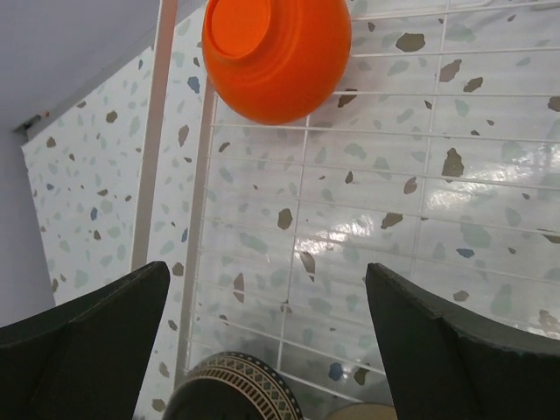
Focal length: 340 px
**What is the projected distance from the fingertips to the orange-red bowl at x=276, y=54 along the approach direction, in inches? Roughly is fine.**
5 inches

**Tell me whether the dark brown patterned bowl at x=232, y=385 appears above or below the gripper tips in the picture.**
below

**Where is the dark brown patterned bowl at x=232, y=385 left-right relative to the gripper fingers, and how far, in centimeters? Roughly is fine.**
3 centimeters left

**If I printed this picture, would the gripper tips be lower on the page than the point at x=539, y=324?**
no

